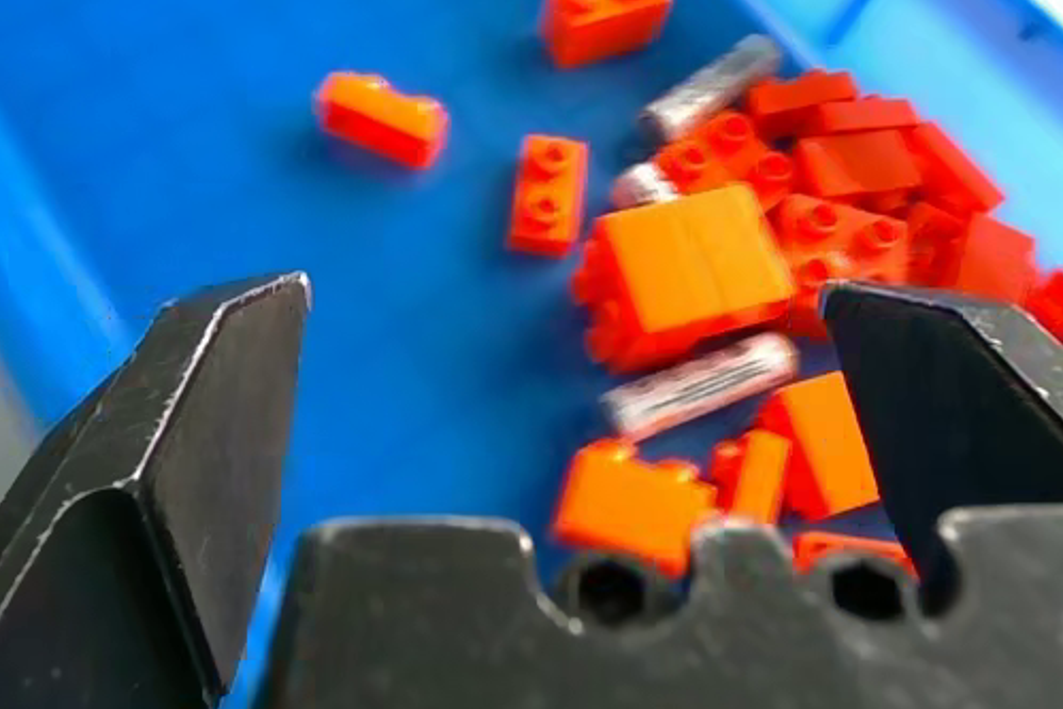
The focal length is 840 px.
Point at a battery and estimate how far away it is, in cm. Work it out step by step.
Location: (655, 403)
Opposite edges: (609, 421), (795, 351)
Apparent size = √((795 − 609)² + (421 − 351)²) = 199 px
Actual size ≈ 4.6 cm
Depth = focal length × actual size / apparent size = 840 × 4.6 / 199 = 19.4 cm
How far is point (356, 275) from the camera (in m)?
0.198
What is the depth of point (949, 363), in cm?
7.6
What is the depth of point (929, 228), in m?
0.202
